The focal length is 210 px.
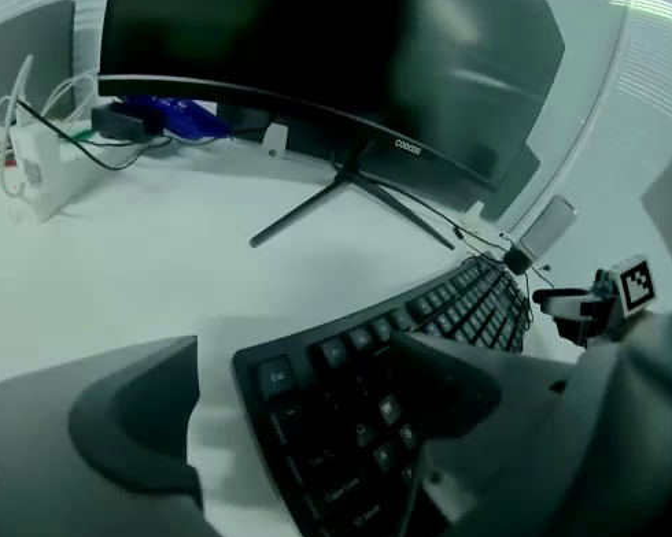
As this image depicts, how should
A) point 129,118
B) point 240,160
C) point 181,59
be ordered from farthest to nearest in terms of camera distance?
point 240,160 → point 129,118 → point 181,59

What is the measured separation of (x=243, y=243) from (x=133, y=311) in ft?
0.350

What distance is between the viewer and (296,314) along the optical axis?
0.528 ft

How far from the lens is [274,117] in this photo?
256mm

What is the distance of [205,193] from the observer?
191 millimetres

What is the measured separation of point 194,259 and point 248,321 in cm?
7.0

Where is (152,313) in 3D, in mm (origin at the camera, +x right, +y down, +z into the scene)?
(-122, 35, 109)

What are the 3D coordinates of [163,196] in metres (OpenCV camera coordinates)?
(-0.181, -0.072, 0.164)

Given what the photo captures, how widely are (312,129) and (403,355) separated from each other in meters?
0.334

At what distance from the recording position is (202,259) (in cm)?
14.9

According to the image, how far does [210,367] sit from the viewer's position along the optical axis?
0.366 feet

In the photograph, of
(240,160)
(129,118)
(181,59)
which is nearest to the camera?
(181,59)

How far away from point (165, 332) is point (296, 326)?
9.3 cm

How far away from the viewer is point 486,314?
0.194m

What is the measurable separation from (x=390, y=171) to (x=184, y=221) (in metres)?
0.363

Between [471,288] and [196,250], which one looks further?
[471,288]

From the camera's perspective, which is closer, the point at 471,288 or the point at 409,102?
the point at 409,102

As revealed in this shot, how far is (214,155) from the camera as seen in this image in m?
0.239

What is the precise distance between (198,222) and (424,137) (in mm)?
268

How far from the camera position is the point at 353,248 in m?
0.235

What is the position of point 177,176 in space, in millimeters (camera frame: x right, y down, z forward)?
(-189, -108, 188)

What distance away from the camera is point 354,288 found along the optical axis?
0.202m

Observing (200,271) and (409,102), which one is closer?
(200,271)
